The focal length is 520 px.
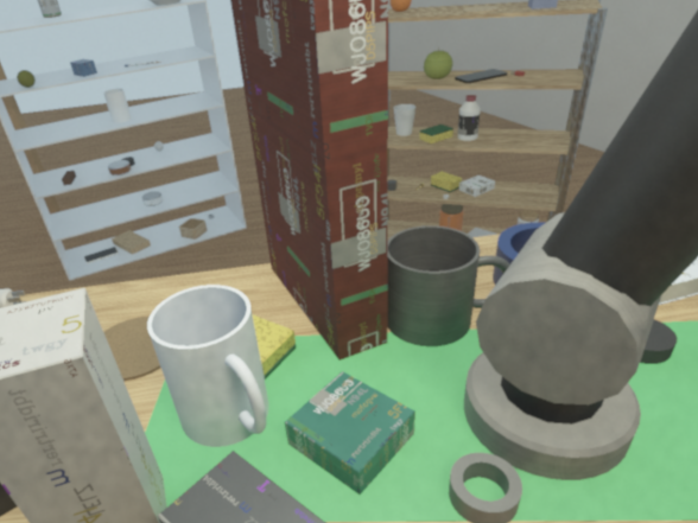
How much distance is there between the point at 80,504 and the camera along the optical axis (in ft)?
0.965

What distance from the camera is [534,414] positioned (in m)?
0.401

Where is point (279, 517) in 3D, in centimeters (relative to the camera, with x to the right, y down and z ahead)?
(-4.1, 15.2, 29.7)

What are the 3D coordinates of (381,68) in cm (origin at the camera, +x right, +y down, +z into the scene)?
(2.3, -13.9, 38.9)

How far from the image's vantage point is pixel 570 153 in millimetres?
1531

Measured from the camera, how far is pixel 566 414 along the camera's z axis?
15.41 inches

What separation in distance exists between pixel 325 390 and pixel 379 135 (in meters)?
0.214

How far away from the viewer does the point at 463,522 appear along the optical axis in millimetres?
367

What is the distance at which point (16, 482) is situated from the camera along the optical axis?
0.268m

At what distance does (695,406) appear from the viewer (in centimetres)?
45.3

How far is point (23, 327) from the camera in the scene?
0.269m

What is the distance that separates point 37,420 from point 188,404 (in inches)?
6.08

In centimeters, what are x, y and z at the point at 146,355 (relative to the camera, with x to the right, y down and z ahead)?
(-21.2, 9.8, 52.4)

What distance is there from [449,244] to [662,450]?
256mm

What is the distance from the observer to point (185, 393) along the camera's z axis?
0.394 metres
